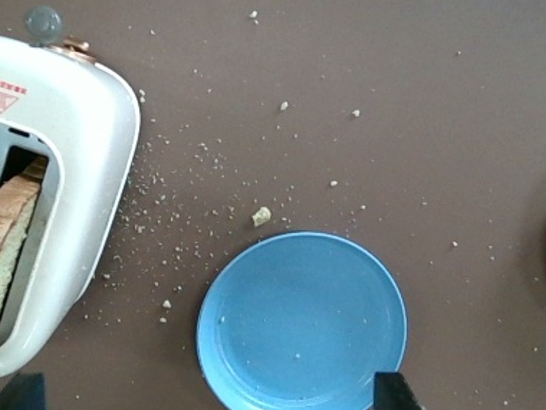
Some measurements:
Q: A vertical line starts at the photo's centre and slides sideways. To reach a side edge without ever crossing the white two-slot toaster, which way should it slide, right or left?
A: Right
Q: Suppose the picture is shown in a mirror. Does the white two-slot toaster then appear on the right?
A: Yes
